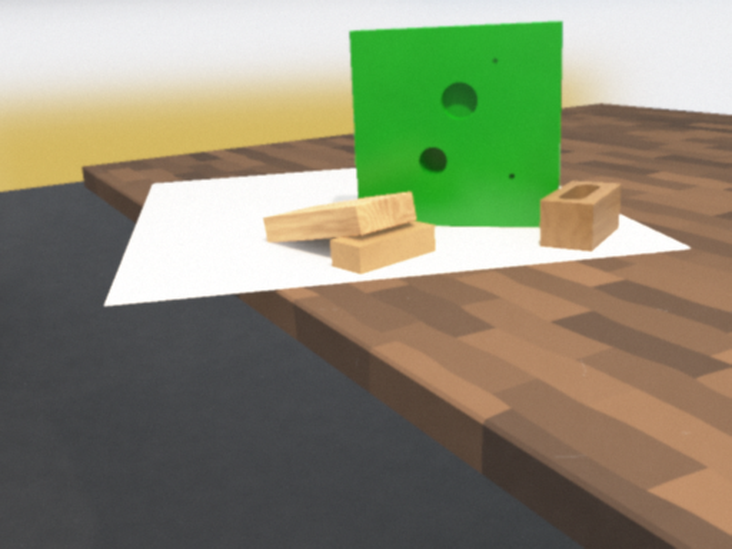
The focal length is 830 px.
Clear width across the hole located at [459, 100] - 3cm
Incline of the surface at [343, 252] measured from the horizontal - 89°
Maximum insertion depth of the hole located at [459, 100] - 1cm
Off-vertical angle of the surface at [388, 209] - 12°
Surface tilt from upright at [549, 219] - 0°
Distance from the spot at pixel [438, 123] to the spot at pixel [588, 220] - 15cm
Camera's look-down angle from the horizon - 17°
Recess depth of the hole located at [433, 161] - 2cm
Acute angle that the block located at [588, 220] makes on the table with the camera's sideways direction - 59°
